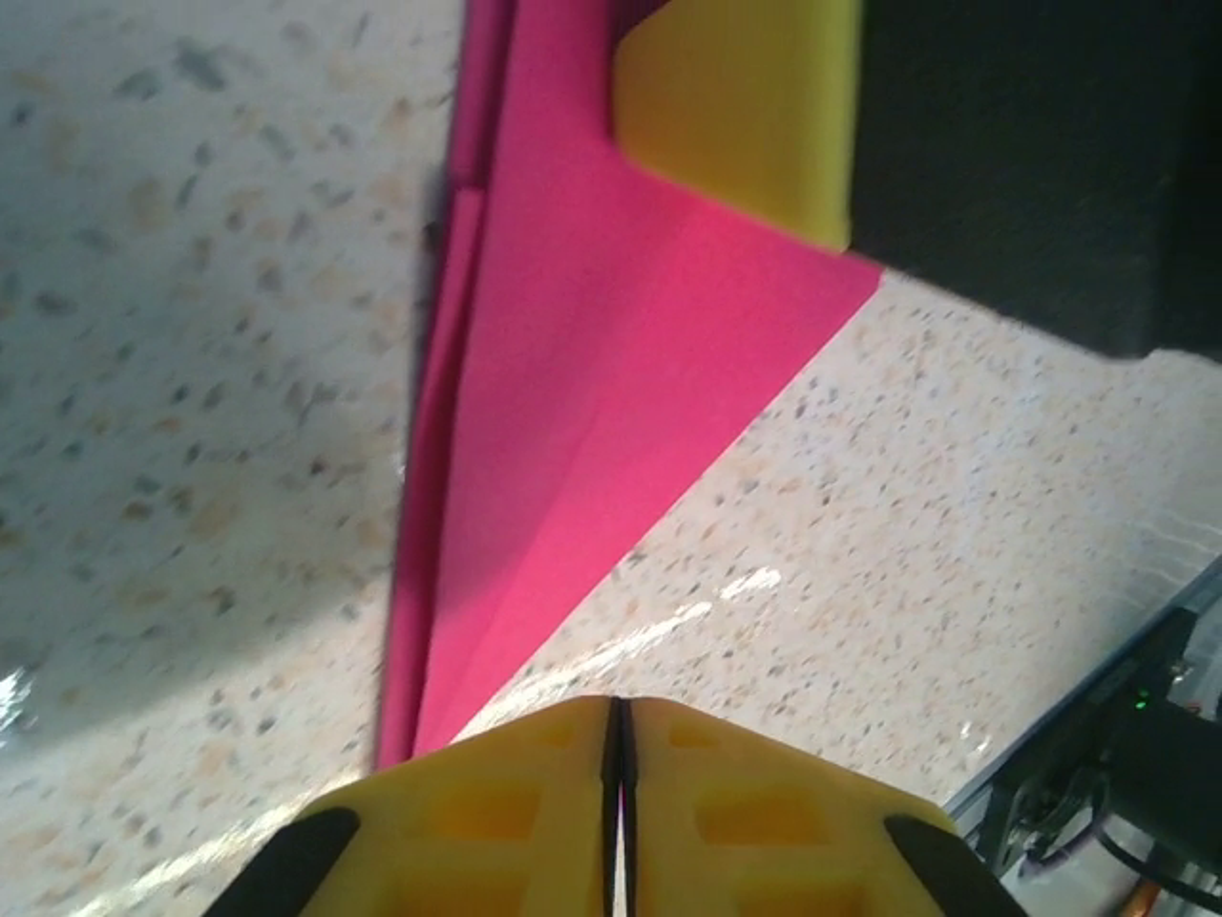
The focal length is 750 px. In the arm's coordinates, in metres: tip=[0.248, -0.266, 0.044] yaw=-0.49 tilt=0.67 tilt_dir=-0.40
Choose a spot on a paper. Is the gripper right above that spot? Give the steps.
Paper: pixel (638, 319)
Where the gripper would land: (488, 605)
Gap right in the picture ≈ 0.030 m
Gap up in the picture ≈ 0.041 m
Picture right, in the arm's axes = (cos(yaw), sin(yaw)) = (cos(-0.49), sin(-0.49)) = (0.882, -0.471)
Picture up, in the arm's axes = (-sin(yaw), cos(yaw)) = (0.471, 0.882)
Move = gap right * picture right + gap up * picture up = 0.030 * (0.882, -0.471) + 0.041 * (0.471, 0.882) = (0.046, 0.022) m
Goal = tip + move = (0.248, -0.266) + (0.046, 0.022) = (0.294, -0.244) m
Distance to move = sqrt(0.046^2 + 0.022^2) = 0.051 m
Lined up (within 0.02 m)? 0.051 >= 0.02, so no
